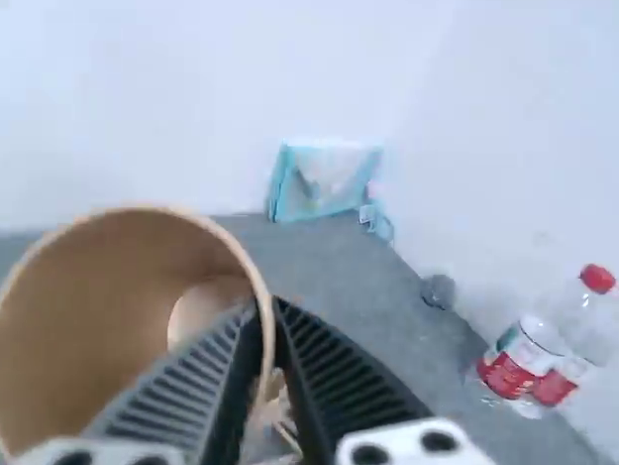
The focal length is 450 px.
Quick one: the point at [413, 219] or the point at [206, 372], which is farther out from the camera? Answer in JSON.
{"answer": "point at [413, 219]"}

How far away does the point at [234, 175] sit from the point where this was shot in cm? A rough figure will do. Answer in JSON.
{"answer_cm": 67}

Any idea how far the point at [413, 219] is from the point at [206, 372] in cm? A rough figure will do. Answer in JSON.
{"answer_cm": 70}

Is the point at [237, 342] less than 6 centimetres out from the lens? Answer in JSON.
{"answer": false}

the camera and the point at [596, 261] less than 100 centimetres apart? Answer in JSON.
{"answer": true}

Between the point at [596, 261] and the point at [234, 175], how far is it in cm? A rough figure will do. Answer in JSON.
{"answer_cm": 49}

